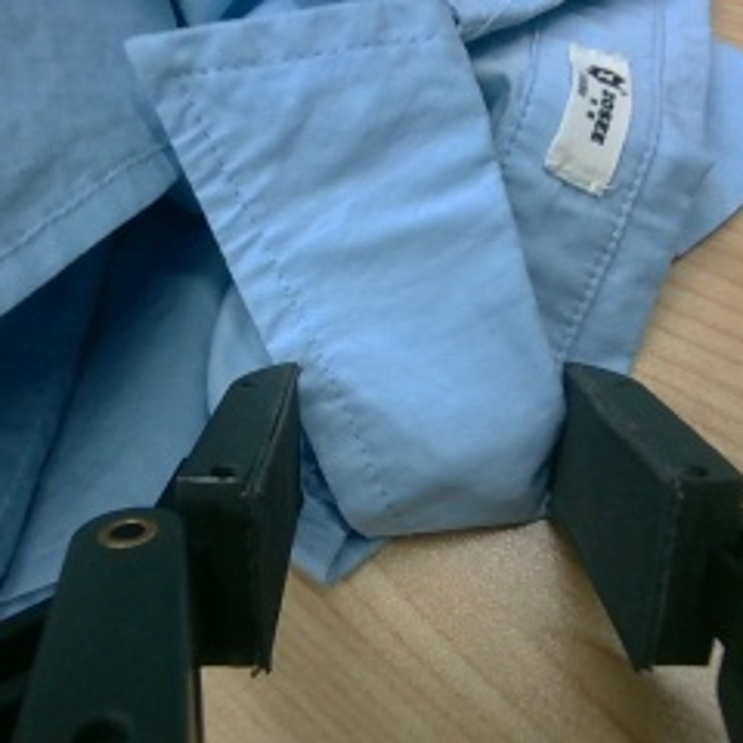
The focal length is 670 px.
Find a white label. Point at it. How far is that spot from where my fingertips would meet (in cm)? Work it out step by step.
Where the fingertips would meet: pixel (426, 422), depth ≈ 11.2 cm
White label: pixel (586, 140), depth ≈ 12.6 cm
Forward = object depth − fingertip depth = 12.6 − 11.2 = 1.4 cm
Right of the fingertips ≈ 3.1 cm
Down from the fingertips ≈ -5.2 cm
Distance = √(forward² + right² + down²) = √(1.4² + 3.1² + (-5.2)²) = 6.2 cm
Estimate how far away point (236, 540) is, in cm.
6.8
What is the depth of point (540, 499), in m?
0.109
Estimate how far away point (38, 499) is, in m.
0.127
